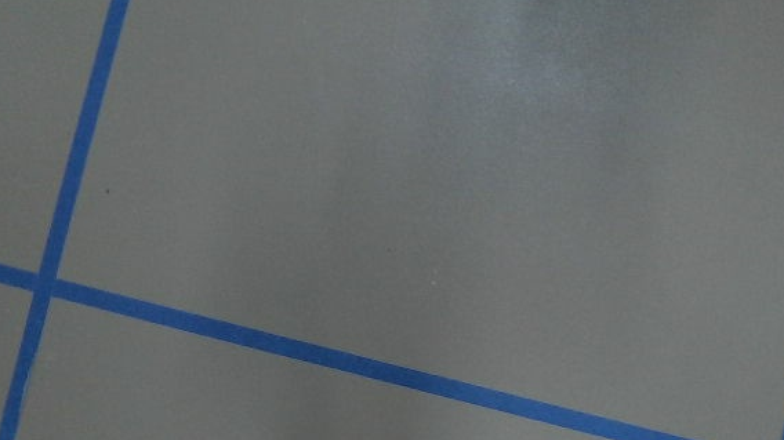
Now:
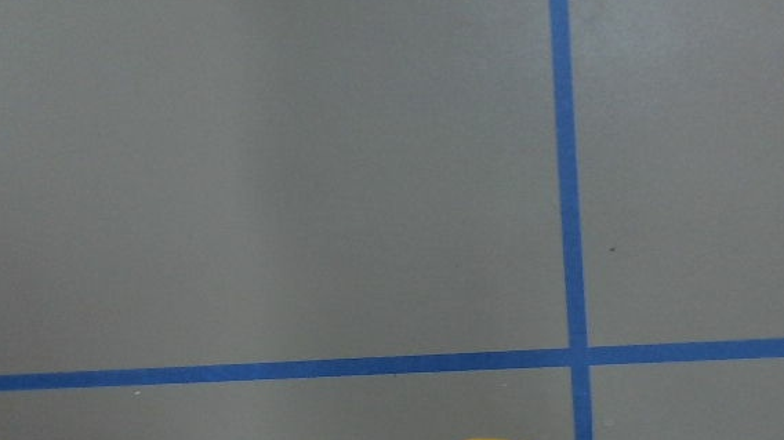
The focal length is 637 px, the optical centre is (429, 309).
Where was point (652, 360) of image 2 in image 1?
[111, 308]
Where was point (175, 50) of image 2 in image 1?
out of view
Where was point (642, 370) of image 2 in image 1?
[99, 315]
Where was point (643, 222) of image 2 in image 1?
[144, 174]
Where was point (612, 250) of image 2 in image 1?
[108, 192]
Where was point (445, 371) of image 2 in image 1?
out of view
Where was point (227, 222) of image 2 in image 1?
out of view
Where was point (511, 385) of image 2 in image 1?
out of view
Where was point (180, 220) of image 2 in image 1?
out of view
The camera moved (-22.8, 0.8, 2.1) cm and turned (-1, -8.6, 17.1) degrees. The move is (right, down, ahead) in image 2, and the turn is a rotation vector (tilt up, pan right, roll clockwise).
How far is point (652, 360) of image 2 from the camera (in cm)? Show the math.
In image 1: (111, 308)
Lens distortion: small
Without the rotation = (111, 308) rotated by (1, 8.6, -17.1) degrees = (233, 372)
Shift in x = 233 - 652 = -419 px
Pixels from centre = 233 - 429 = -196 px
Depth = (focal length · move right - pixels from centre · move ahead) / shift = (637 · (-22.8) - (-196) · 2.1) / (-419) = (-14523.6 - (-411.6)) / (-419) = -14112 / (-419) = 33.7 cm
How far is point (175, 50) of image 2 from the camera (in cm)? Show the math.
In image 1: out of view, so can't triangulate
Depth ≈ 37.2 cm
